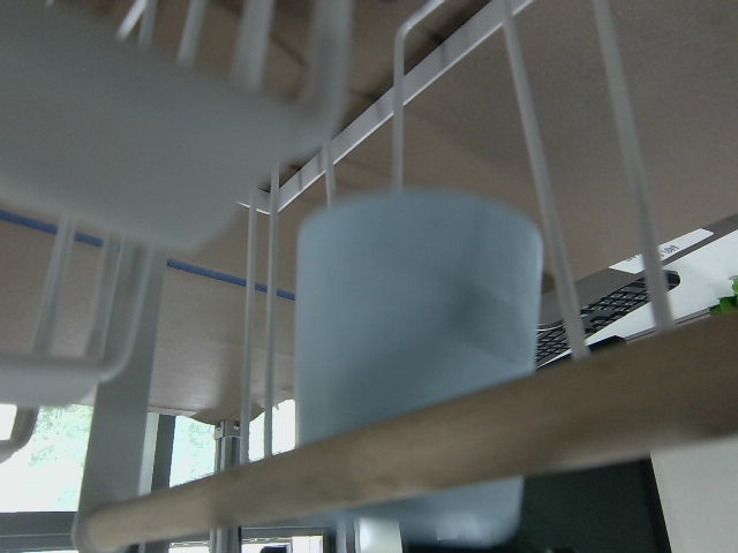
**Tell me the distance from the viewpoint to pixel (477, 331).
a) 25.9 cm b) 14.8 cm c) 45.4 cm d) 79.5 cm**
b

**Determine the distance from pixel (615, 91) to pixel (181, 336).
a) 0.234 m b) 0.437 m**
b

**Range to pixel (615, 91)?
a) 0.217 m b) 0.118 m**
b

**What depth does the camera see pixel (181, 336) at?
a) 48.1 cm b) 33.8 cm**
a

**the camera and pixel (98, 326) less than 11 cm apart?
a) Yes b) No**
b

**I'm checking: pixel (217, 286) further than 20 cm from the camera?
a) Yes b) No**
a

